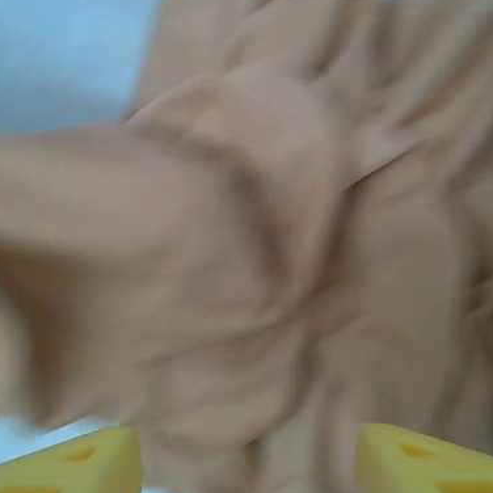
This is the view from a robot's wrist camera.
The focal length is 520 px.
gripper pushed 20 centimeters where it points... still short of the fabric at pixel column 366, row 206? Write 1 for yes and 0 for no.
0

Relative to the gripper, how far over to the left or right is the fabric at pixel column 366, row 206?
Right: 4.7 centimeters.

